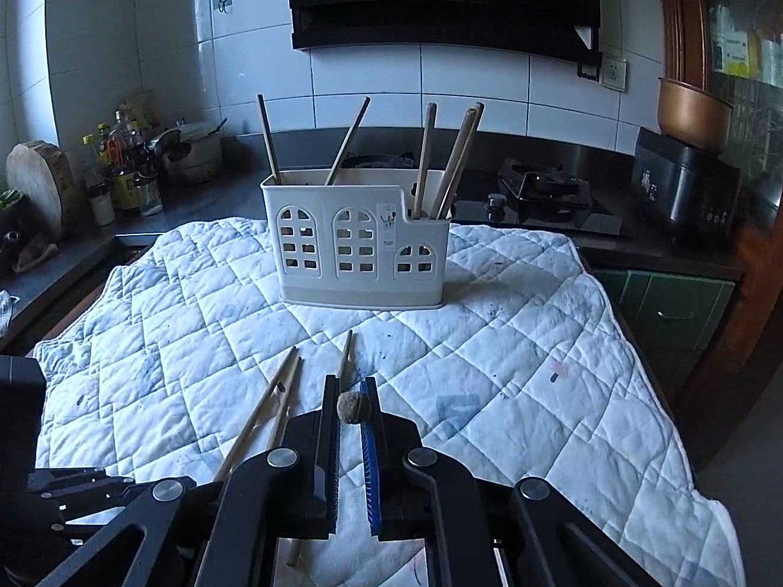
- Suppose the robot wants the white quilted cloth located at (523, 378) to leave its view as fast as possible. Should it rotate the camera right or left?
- left
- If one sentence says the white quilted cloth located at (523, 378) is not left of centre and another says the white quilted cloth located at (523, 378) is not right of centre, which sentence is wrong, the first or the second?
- the second
